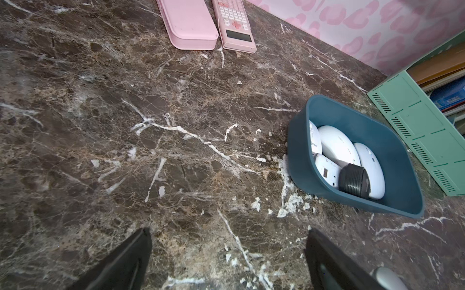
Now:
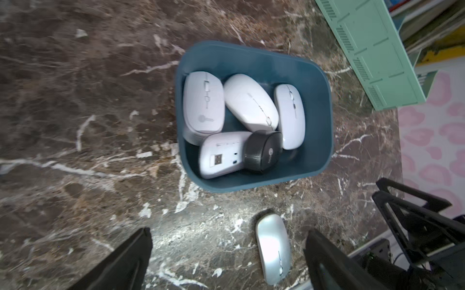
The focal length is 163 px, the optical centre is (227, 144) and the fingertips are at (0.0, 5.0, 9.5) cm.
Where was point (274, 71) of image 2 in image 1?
[352, 131]
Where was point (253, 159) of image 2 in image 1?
[353, 183]
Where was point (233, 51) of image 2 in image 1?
[333, 105]
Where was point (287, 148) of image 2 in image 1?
[371, 195]
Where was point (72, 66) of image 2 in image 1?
[232, 95]
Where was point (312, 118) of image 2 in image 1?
[390, 175]
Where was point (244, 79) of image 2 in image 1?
[333, 129]
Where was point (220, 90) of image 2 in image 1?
[317, 131]
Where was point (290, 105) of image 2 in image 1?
[369, 158]
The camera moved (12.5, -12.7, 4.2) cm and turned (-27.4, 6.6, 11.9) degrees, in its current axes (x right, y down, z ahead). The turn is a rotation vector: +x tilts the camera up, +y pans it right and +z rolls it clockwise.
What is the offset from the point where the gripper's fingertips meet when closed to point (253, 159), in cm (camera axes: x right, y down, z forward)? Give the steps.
In image 1: (353, 183)
Lens distortion: small
Corrected for the turn = (353, 183) rotated by (27.4, -6.6, -11.9) degrees = (326, 80)
Parallax in y = 80 - 159 = -79 px
Pixels from centre = 80 - 144 = -64 px
Depth = (focal length × move down - pixels from centre × move ahead) / parallax = (163 × (-12.7) - (-64) × 4.2) / (-79) = (-2070.1 - (-268.8)) / (-79) = -1801.3 / (-79) = 22.8 cm
Right of the camera = (x - centre x) × depth / focal length = (253 - 227) × 22.8 / 163 = 3.6 cm
Down from the camera = (y - centre y) × depth / focal length = (159 - 144) × 22.8 / 163 = 2.1 cm
Offset = (right, down, depth) - fingertips = (3.6, 2.1, 22.8) - (0.0, 5.0, 9.5) = (3.6, -2.9, 13.3) cm
Would closing now pinch that exact spot? no
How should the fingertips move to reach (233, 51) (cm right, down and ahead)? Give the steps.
In image 1: (333, 105)
Lens distortion: small
Corrected for the turn = (333, 105) rotated by (27.4, -6.6, -11.9) degrees = (314, -17)
Parallax in x = 314 - 233 = 81 px
Pixels from centre = 314 - 227 = 87 px
Depth = (focal length × move right - pixels from centre × move ahead) / parallax = (163 × 12.5 - 87 × 4.2) / 81 = (2037.5 - 365.4) / 81 = 1672.1 / 81 = 20.6 cm
Right of the camera ≈ 0.8 cm
Down from the camera ≈ -11.0 cm
Offset = (right, down, depth) - fingertips = (0.8, -11.0, 20.6) - (0.0, 5.0, 9.5) = (0.8, -16.0, 11.1) cm
Would closing now pinch that exact spot? no
